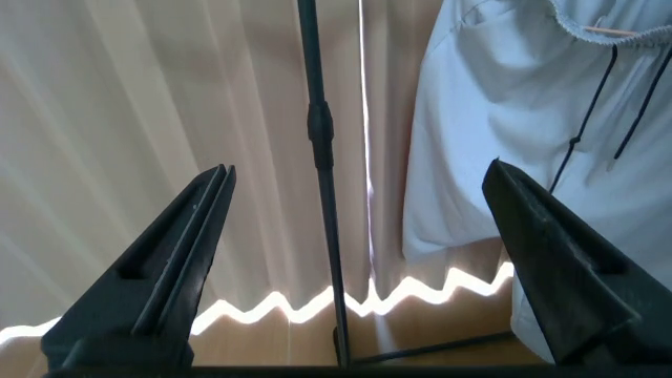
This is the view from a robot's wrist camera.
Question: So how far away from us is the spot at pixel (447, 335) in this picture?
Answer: 92.1 centimeters

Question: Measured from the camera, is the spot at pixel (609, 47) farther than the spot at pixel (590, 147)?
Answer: no

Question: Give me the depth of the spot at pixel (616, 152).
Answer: 40.7 centimeters

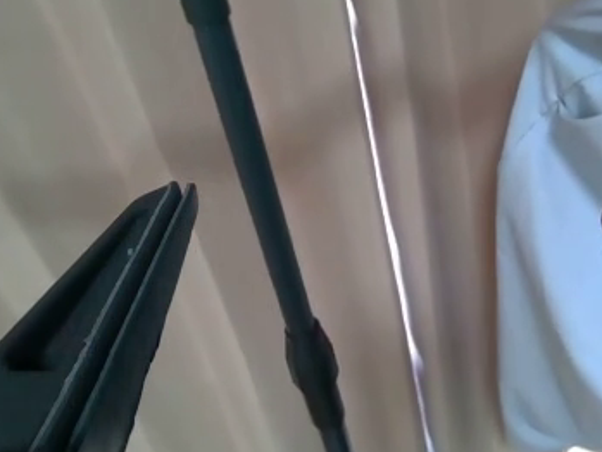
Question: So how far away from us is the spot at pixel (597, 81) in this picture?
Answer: 42.5 centimeters

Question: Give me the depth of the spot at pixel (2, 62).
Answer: 46.2 centimeters

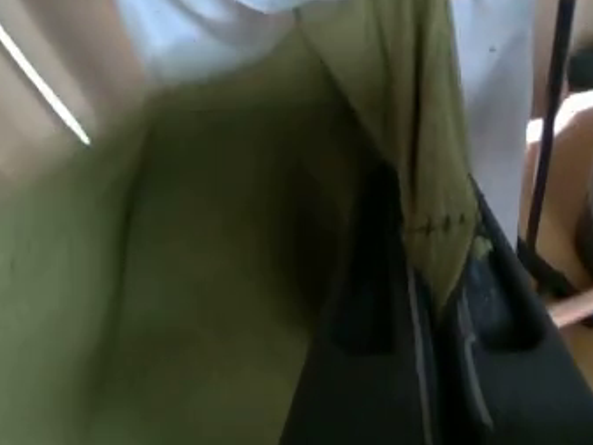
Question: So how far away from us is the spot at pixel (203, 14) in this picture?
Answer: 53.8 centimeters

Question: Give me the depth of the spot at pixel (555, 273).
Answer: 110.3 centimeters

